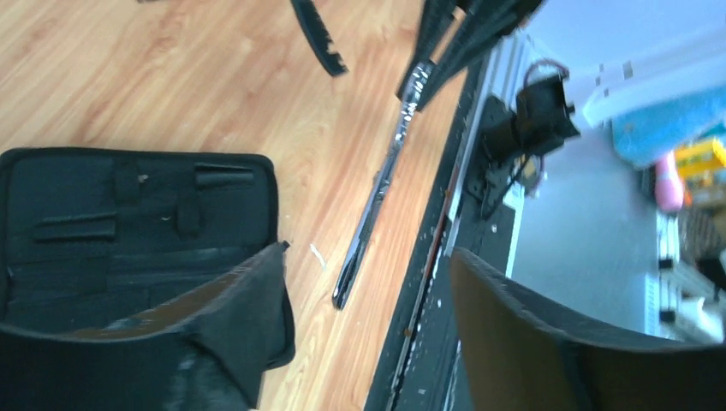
Question: Report the depth value at point (235, 317).
Answer: 87 millimeters

Question: If you stretched a string from point (615, 330) straight to point (235, 317), how long would it be?
Answer: 81 millimeters

Question: How far is point (593, 188) from where the picture was taken?
Answer: 701 millimeters

Question: Point (46, 31) is less than 700 millimeters from camera, true?
Answer: yes

Question: Is it point (615, 330) or point (484, 167) that's closer to the camera?
Answer: point (615, 330)

Question: Please tell me the depth of point (251, 74) as seen from the camera.
Answer: 430 millimeters

Question: Between point (593, 188) and point (484, 167), what's the distance?
Answer: 287 millimeters

Question: I need the actual distance from point (251, 74) to point (46, 31), not the on-screen one.
Answer: 186 millimeters

